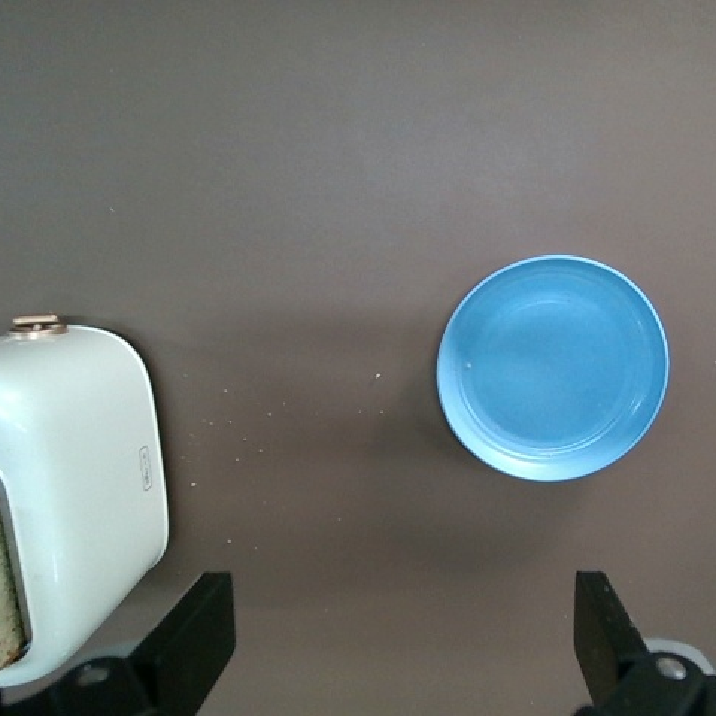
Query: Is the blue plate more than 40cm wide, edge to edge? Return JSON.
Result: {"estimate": false}
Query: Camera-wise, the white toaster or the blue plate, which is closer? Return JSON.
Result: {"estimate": "white toaster"}
